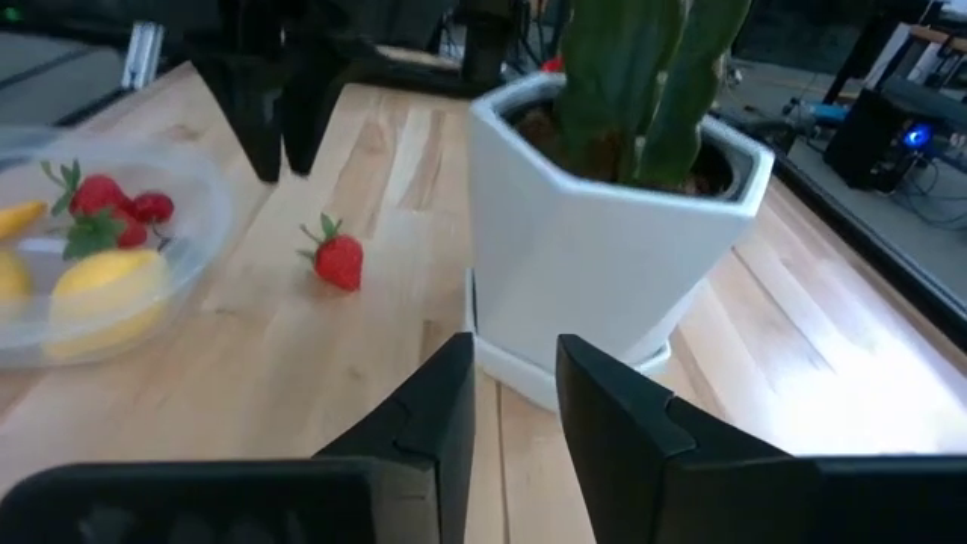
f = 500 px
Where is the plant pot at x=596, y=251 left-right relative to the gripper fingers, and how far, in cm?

Probably 3.5cm to the right.

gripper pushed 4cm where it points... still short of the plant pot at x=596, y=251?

Yep

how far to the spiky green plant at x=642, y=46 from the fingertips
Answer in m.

0.144m.

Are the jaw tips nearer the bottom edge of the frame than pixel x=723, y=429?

Nope.

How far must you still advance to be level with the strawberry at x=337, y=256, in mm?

I'd say 193mm.

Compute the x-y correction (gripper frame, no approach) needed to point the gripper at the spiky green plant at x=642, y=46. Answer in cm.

It's 5.2cm to the right and 7.1cm up.

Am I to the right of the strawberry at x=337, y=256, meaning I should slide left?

Yep

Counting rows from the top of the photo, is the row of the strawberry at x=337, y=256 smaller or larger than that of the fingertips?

The row number is smaller for the strawberry at x=337, y=256.

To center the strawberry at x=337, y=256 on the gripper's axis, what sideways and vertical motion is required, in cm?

Move the gripper 10.0cm to the left and 4.2cm down.

